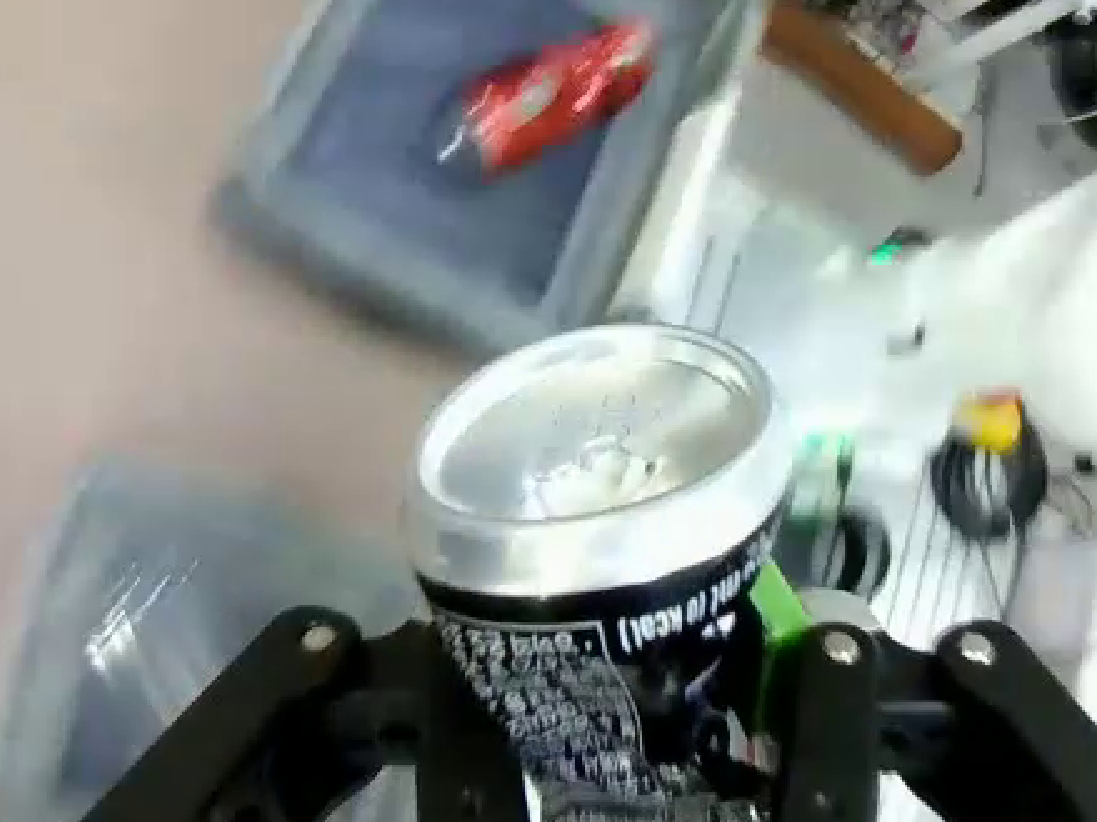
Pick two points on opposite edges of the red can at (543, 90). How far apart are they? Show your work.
Actual span ≈ 5.8 cm
Edges: (527, 59), (569, 142)
Span in the image = √((569 − 527)² + (142 − 59)²) = 93 px
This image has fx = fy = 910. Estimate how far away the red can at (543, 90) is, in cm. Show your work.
Depth = focal length × actual span ÷ span in the image = 910 × 5.8 ÷ 93 = 56.8 cm
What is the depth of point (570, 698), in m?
0.099
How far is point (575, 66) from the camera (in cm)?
54.8
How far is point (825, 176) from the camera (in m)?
1.677
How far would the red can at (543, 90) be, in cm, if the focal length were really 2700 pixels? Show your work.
Depth = focal length × actual span ÷ span in the image = 2700 × 5.8 ÷ 93 = 168.4 cm
